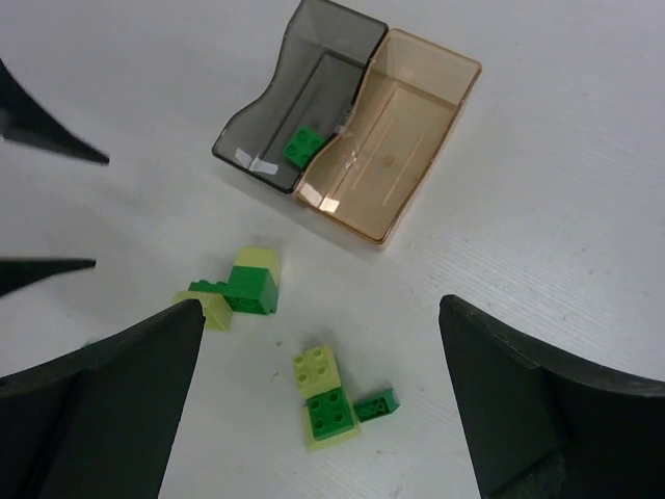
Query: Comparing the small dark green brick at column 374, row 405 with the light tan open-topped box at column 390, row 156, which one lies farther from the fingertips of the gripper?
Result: light tan open-topped box
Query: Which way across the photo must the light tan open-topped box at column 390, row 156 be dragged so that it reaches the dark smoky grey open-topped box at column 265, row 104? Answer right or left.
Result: left
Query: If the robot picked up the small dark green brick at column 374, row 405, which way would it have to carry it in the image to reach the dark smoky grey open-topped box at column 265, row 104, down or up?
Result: up
